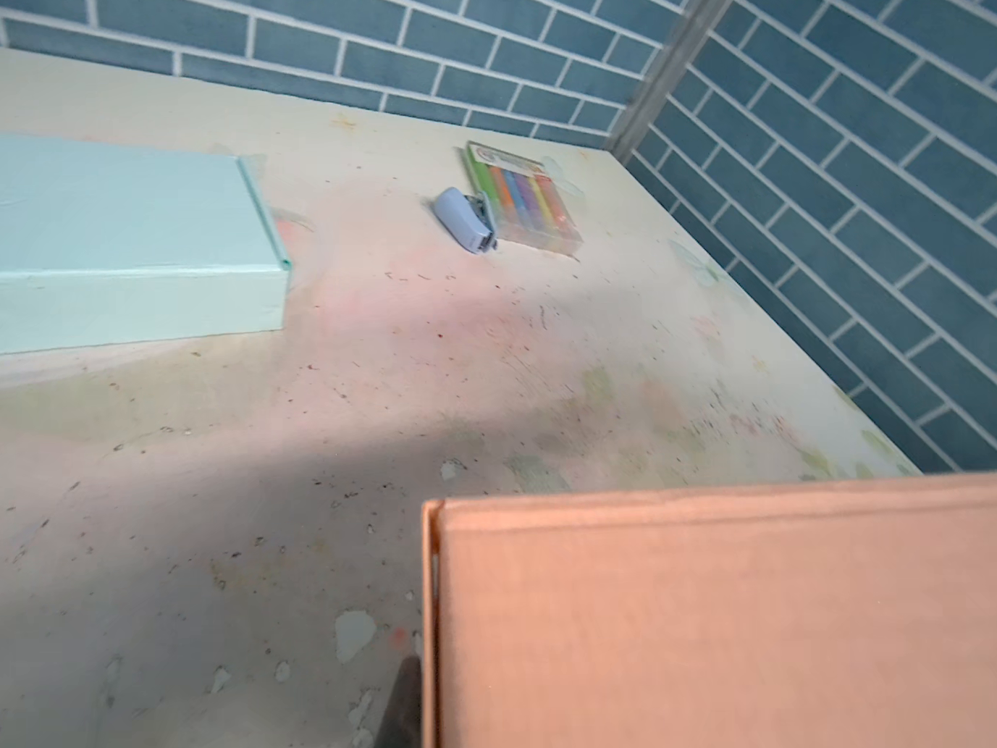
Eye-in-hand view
Relative to the gripper, how far over to the left or right is the box at pixel x=77, y=241 (centimeters)? left: 17 centimeters
If the end effector travels 10 centimeters straight along where it's pointed, does it stop short of the slanting lid at pixel x=43, y=205? (yes/no) yes
How much left-right adjustment before the fingers are lined up with the slanting lid at pixel x=43, y=205 (centimeters)? left: 19 centimeters
